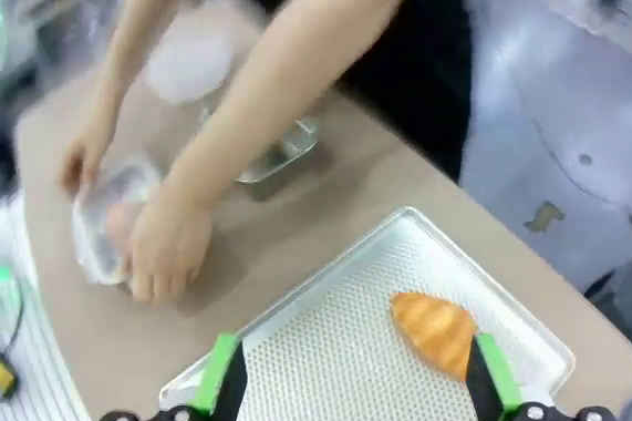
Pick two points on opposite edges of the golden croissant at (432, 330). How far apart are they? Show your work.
True size ≈ 6.5 cm
Opposite edges: (420, 353), (449, 301)
Size in pixels = √((449 - 420)² + (353 - 301)²) = 60 px
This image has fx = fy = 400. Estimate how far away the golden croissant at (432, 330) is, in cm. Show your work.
Depth = focal length × true size / size in pixels = 400 × 6.5 / 60 = 43.3 cm
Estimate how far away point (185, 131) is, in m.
0.63
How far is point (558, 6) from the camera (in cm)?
266.4
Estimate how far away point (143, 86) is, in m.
0.70
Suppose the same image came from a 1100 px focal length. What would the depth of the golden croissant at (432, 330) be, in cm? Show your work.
Depth = focal length × true size / size in pixels = 1100 × 6.5 / 60 = 119.2 cm
